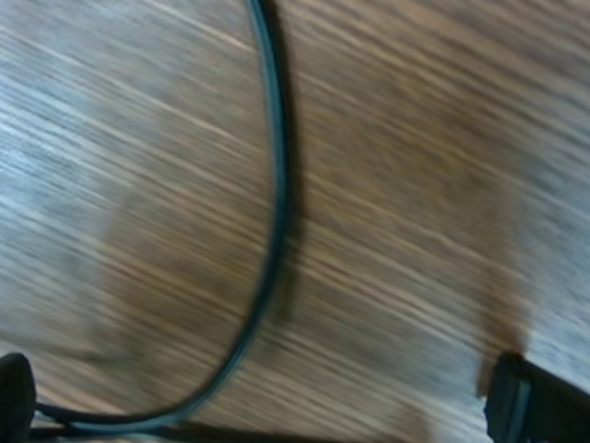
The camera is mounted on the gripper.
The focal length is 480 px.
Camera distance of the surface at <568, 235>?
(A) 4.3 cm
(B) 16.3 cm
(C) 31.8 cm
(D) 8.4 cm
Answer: (D) 8.4 cm
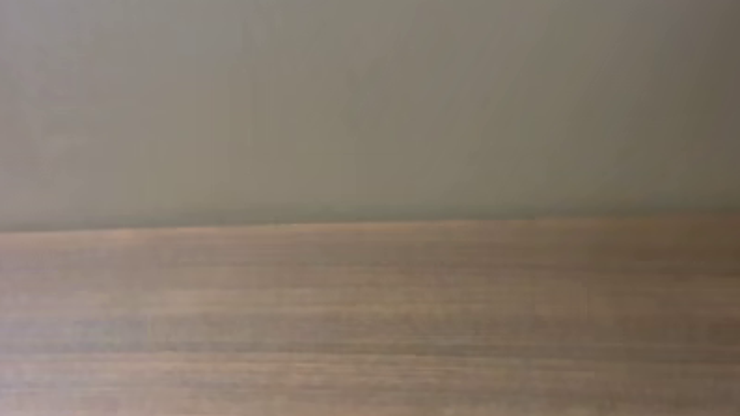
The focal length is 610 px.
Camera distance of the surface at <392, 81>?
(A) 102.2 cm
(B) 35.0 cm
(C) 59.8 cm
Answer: (C) 59.8 cm
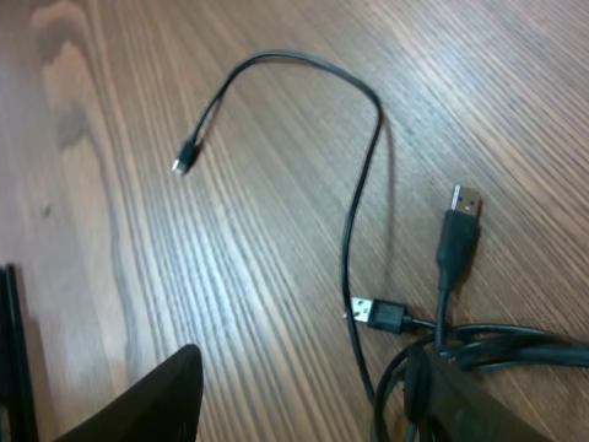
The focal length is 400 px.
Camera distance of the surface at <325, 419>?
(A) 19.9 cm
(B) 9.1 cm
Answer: (A) 19.9 cm
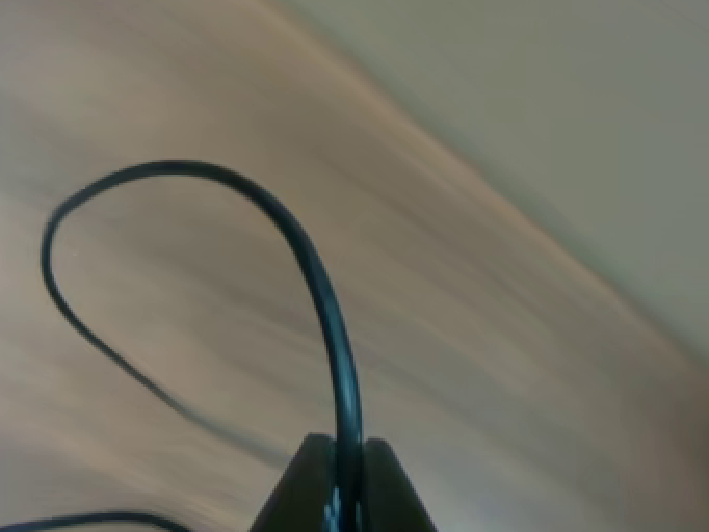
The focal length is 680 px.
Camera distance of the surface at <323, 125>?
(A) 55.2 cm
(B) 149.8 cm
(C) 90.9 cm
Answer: (A) 55.2 cm
